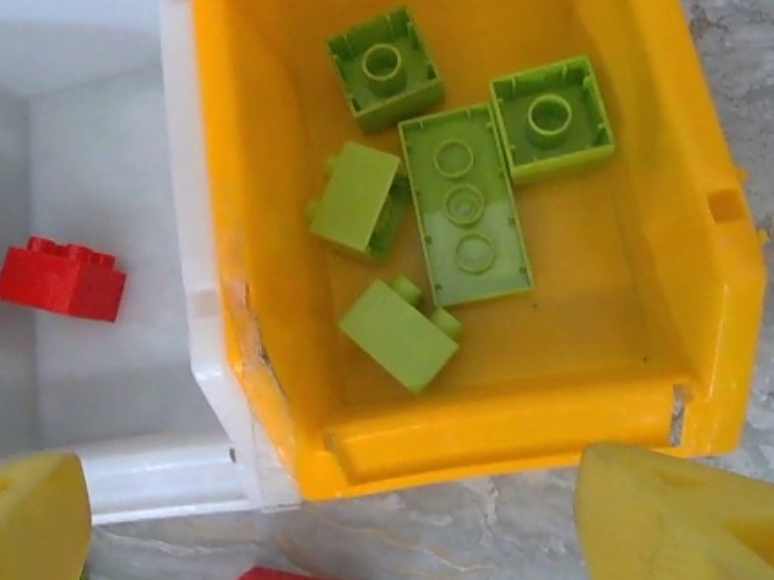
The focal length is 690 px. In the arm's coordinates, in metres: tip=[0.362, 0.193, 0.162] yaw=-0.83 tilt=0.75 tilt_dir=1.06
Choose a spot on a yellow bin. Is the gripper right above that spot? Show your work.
Yellow bin: at (675, 151)
Going straight down, the gripper lands at: (434, 444)
Gap right in the image ≈ 0.064 m
Gap up in the image ≈ 0.065 m
Image right, in the arm's axes = (cos(yaw), sin(yaw)) = (cos(-0.83), sin(-0.83)) = (0.675, -0.738)
Image up, in the arm's axes = (-sin(yaw), cos(yaw)) = (0.738, 0.675)
Move = gap right * image right + gap up * image up = 0.064 * (0.675, -0.738) + 0.065 * (0.738, 0.675) = (0.091, -0.003) m
New position = tip + move = (0.362, 0.193) + (0.091, -0.003) = (0.453, 0.190) m
Distance to move = sqrt(0.091^2 + (-0.003)^2) = 0.091 m
Lined up (within 0.02 m)? 0.091 >= 0.02, so no
